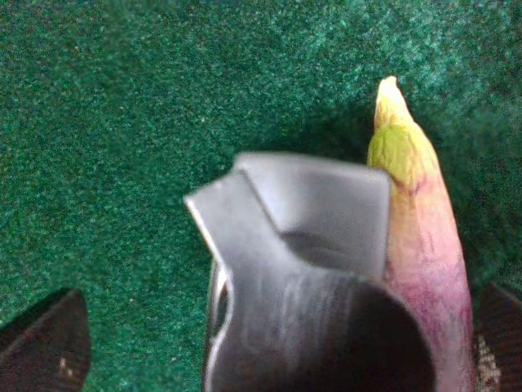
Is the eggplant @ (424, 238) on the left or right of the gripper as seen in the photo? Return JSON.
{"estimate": "right"}

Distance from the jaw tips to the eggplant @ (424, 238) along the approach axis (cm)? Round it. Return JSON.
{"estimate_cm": 3}

